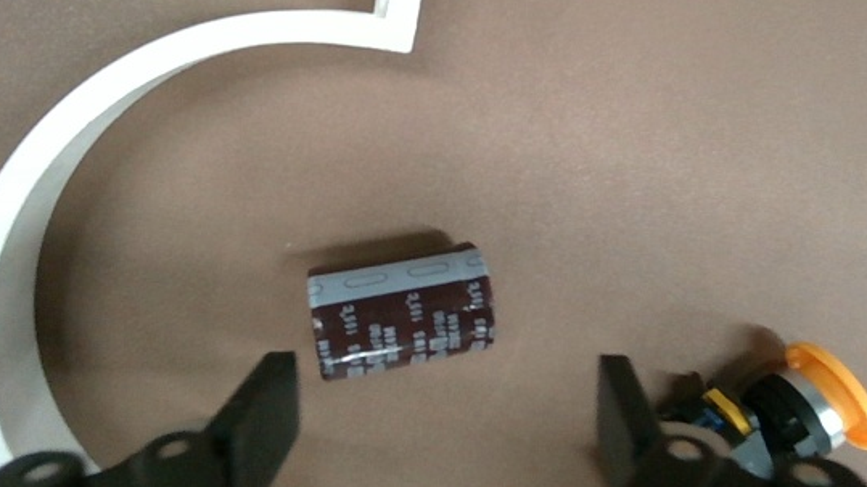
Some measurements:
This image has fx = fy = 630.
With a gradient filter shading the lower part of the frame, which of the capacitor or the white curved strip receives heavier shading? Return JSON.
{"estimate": "the capacitor"}

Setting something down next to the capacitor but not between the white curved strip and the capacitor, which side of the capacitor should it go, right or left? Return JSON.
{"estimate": "right"}

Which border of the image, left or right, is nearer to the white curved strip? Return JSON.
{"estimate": "left"}

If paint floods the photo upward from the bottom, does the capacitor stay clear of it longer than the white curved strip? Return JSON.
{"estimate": "no"}

